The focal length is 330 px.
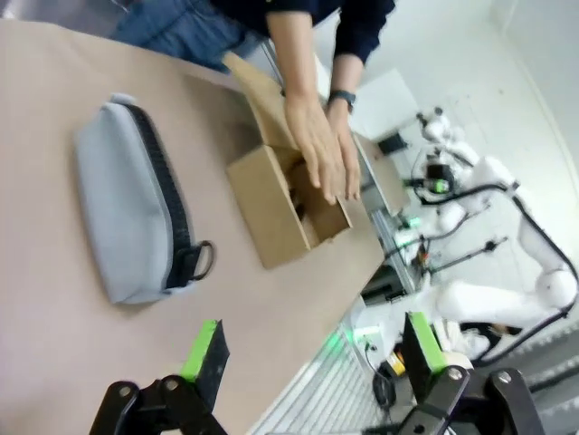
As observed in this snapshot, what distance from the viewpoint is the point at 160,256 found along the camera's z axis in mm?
269

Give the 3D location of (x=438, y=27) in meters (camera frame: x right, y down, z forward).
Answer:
(1.450, -1.897, 2.572)

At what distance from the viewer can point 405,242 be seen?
1947 mm

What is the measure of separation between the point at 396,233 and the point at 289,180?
4.870 ft

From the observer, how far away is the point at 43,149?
0.893 feet

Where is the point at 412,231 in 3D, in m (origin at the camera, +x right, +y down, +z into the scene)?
(0.796, 0.060, 2.032)

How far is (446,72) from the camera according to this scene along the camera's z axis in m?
2.895

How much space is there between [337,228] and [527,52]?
3191mm

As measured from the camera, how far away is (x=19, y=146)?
246 millimetres

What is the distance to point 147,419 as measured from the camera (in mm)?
84

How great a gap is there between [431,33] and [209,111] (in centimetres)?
311.6

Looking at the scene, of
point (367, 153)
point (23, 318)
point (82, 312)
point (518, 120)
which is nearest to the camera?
point (23, 318)

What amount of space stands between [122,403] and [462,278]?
380.8cm

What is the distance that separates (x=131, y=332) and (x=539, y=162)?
3.669 metres

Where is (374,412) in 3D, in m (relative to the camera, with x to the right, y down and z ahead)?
(0.271, 0.609, 0.906)

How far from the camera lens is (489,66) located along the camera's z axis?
266.5cm

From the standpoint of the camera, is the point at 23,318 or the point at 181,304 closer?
the point at 23,318

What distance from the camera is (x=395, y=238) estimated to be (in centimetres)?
195.7

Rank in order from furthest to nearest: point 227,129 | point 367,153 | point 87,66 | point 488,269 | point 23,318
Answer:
point 488,269 → point 367,153 → point 227,129 → point 87,66 → point 23,318

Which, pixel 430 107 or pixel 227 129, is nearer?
pixel 227 129

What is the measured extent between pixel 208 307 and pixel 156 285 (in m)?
0.138

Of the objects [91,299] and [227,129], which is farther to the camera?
[227,129]

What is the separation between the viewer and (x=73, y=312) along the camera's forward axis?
9.79 inches
